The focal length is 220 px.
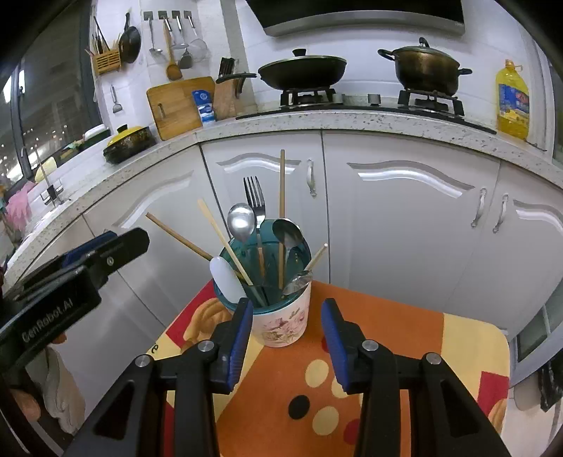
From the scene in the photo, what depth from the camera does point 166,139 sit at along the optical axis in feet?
2.517

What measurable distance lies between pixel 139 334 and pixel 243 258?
0.613 m

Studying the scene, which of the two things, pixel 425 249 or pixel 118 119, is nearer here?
pixel 425 249

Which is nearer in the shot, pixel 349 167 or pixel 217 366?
pixel 217 366

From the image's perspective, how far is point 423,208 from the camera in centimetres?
44.2

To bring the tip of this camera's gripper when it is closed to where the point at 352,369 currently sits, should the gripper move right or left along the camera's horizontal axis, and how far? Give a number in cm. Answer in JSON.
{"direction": "right", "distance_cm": 2.4}

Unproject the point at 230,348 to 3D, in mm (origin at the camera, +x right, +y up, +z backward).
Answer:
(-21, -38, -76)

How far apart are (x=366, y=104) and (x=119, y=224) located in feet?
2.498

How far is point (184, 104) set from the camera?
0.774m

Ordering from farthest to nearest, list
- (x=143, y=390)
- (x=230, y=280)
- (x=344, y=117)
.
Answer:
1. (x=344, y=117)
2. (x=230, y=280)
3. (x=143, y=390)

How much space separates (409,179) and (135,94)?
1238mm

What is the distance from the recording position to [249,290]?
0.281 meters

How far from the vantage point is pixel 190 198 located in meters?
0.704

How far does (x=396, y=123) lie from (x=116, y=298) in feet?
2.838

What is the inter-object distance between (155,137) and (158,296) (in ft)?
2.358

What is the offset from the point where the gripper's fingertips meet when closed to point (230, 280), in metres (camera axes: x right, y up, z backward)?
(-0.057, 0.005, -0.094)

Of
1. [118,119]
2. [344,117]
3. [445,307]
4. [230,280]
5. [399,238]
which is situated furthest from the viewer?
[118,119]

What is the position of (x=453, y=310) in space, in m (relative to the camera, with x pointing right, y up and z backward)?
(0.589, -0.212, -0.559)

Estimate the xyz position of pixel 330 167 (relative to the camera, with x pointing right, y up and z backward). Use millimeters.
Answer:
(118, 208, -514)

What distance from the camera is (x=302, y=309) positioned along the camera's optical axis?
0.825 feet

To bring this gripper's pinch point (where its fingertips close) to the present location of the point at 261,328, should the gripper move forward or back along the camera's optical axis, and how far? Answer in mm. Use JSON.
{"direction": "forward", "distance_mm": 110}

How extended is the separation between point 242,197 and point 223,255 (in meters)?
0.509

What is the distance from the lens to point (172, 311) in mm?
726

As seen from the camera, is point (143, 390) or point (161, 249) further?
point (161, 249)

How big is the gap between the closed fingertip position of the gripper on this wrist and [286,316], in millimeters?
108

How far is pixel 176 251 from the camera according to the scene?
701mm

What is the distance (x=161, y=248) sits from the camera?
64.2cm
